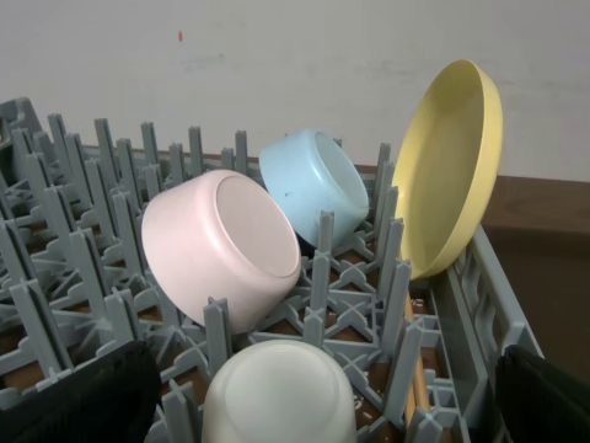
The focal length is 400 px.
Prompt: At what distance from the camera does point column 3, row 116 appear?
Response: Looks like 45.8 cm.

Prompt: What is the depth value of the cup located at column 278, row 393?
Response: Maybe 15.2 cm.

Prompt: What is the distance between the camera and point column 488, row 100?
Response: It's 24.8 cm away.

